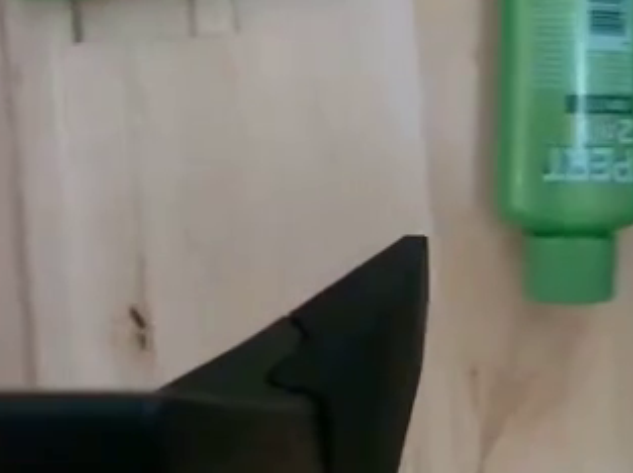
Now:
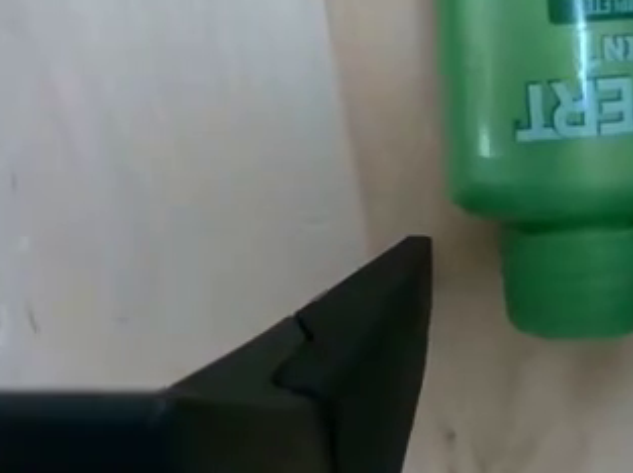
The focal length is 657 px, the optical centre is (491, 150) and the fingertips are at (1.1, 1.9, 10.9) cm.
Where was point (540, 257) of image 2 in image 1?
[544, 252]
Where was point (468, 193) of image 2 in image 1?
[507, 208]
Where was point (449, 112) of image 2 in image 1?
[499, 159]
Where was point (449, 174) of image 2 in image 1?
[496, 196]
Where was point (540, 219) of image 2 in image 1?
[545, 229]
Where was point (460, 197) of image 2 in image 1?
[501, 210]
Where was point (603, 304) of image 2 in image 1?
[582, 284]
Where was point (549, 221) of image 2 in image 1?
[550, 230]
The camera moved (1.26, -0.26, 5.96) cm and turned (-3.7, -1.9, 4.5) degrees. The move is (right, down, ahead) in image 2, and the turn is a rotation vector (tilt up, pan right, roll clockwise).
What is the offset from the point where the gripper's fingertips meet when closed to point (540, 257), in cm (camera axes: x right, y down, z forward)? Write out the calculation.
In image 1: (544, 252)
Lens distortion: small
Corrected for the turn = (544, 252) rotated by (3.7, 1.9, -4.5) degrees = (572, 204)
Parallax in y = 204 − 257 = -53 px
Pixels from centre = 204 − 150 = 54 px
Depth = (focal length × move down − pixels from centre × move ahead) / parallax = (657 × (-0.26) − 54 × 5.96) / (-53) = (-170.82 − 321.84) / (-53) = -492.66 / (-53) = 9.3 cm
Right of the camera = (x − centre x) × depth / focal length = (540 − 491) × 9.3 / 657 = 0.7 cm
Down from the camera = (y − centre y) × depth / focal length = (257 − 150) × 9.3 / 657 = 1.5 cm
From the fingertips = (right, down, depth) − fingertips = (0.7, 1.5, 9.3) − (1.1, 1.9, 10.9) = (-0.4, -0.4, -1.6) cm
Is that point where the fingertips would close? yes
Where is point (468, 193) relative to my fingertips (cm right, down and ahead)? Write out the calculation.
In image 1: (507, 208)
Lens distortion: small
Corrected for the turn = (507, 208) rotated by (3.7, 1.9, -4.5) degrees = (532, 163)
Parallax in x = 532 − 468 = 64 px
Pixels from centre = 532 − 491 = 41 px
Depth = (focal length × move right − pixels from centre × move ahead) / parallax = (657 × 1.26 − 41 × 5.96) / 64 = (827.82 − 244.36) / 64 = 583.46 / 64 = 9.1 cm
Right of the camera = (x − centre x) × depth / focal length = (468 − 491) × 9.1 / 657 = -0.3 cm
Down from the camera = (y − centre y) × depth / focal length = (193 − 150) × 9.1 / 657 = 0.6 cm
From the fingertips = (right, down, depth) − fingertips = (-0.3, 0.6, 9.1) − (1.1, 1.9, 10.9) = (-1.4, -1.3, -1.8) cm
Is that point where the fingertips would close? no
